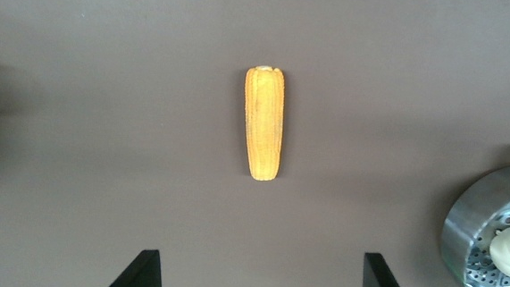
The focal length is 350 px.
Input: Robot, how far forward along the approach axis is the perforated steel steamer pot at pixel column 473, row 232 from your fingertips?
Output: 278 millimetres
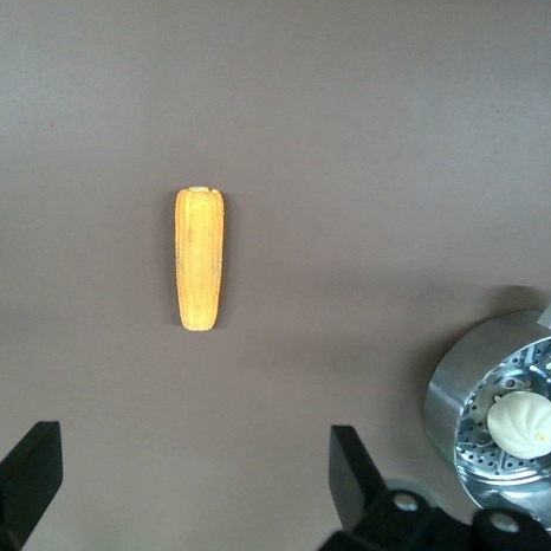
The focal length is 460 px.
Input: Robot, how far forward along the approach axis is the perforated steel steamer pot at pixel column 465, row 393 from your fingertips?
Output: 298 millimetres
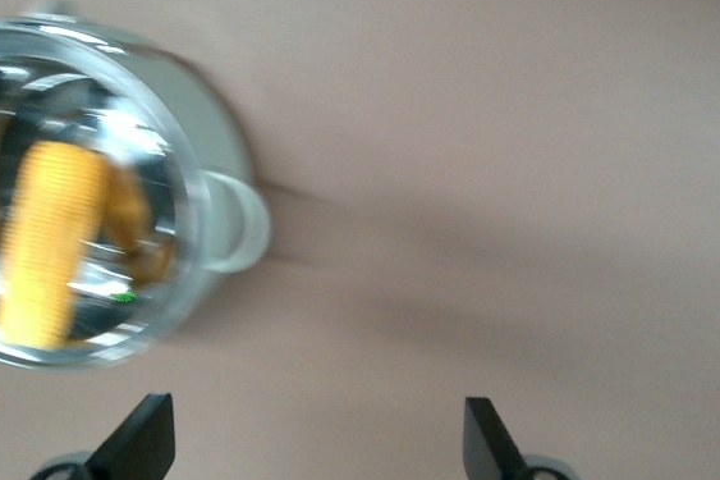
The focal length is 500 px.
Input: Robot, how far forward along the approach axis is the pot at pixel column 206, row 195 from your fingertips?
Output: 185 millimetres
